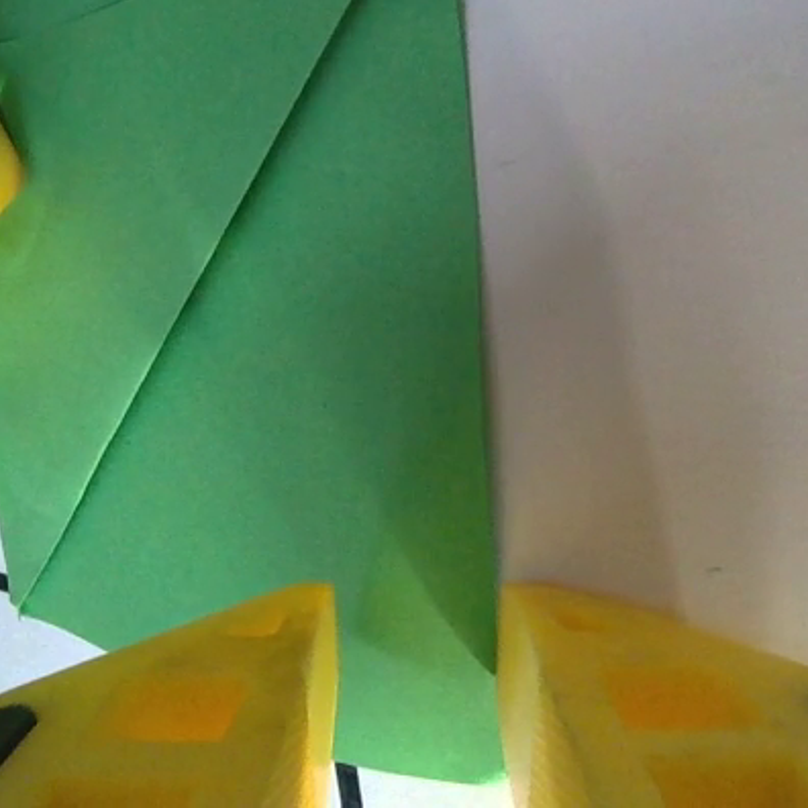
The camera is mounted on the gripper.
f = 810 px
Prompt: how far left right up down to get on the green paper seen at (225, 303)
Response: Shift it 25 millimeters to the left and 28 millimeters up.

Prompt: fingertips to the green paper seen at (225, 303), forward component along the gripper's axis only?
Response: Looks like 28 millimeters.

